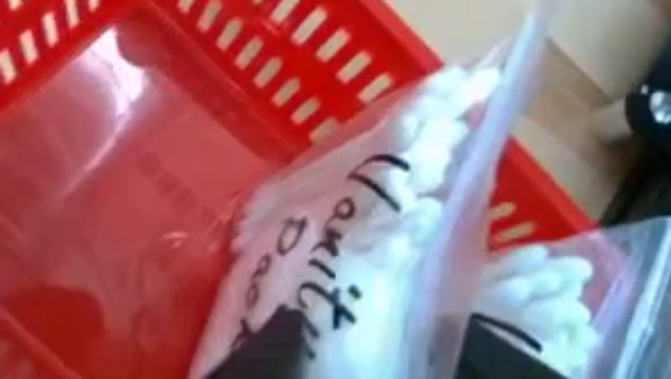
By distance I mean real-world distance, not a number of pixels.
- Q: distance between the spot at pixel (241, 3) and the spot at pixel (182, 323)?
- About 0.081 m apart.
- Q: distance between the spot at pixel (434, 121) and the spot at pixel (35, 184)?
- About 0.105 m apart.
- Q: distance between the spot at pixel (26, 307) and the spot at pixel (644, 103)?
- About 0.184 m apart.
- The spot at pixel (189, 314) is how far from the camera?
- I'd say 0.186 m.
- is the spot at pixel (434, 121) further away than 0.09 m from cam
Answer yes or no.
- yes
